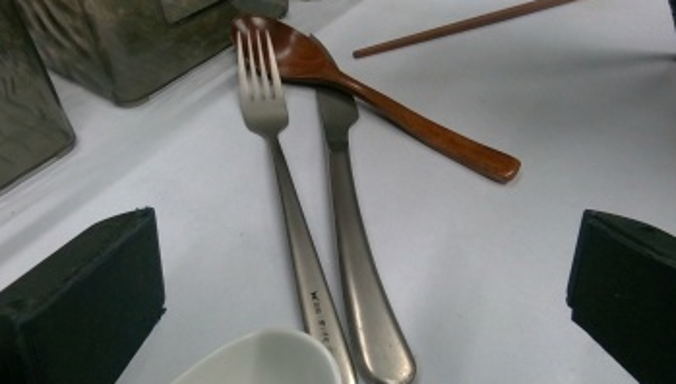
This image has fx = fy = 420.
Q1. Say which is more distant from the camera: the fork at [291, 204] or pixel [673, 88].
A1. Pixel [673, 88]

Q2. Where along the depth axis is pixel [274, 264], counting from the camera? Round it.
A2. 16 cm

Q3. Depth reading at pixel [520, 70]? Round it.
A3. 28 cm

Q4. How much distance lies between the fork at [291, 204] and pixel [274, 264], point to point? Round it.
A4. 3 cm

Q5. I need to know: is pixel [401, 264] over 8 cm from the camera? Yes or no?
A5. Yes

